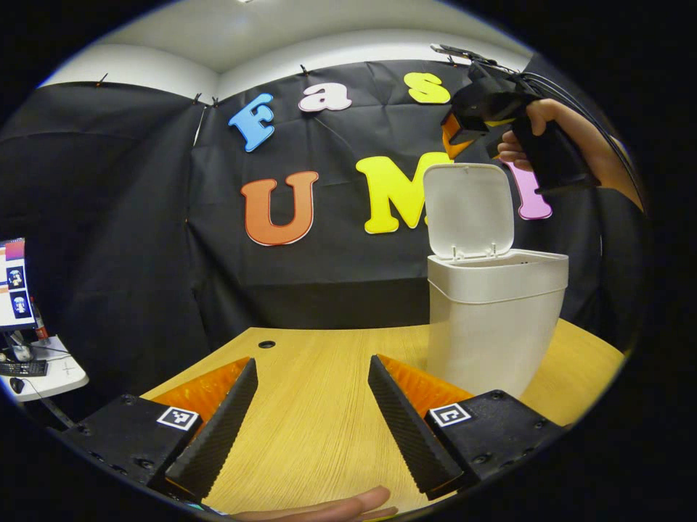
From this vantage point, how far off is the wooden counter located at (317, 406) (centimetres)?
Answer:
about 31.9 cm
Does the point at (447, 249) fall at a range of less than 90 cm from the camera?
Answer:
yes
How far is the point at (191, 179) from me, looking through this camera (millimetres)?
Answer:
about 684 mm
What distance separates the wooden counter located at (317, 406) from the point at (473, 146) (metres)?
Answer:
about 0.951 m
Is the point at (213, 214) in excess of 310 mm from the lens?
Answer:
yes
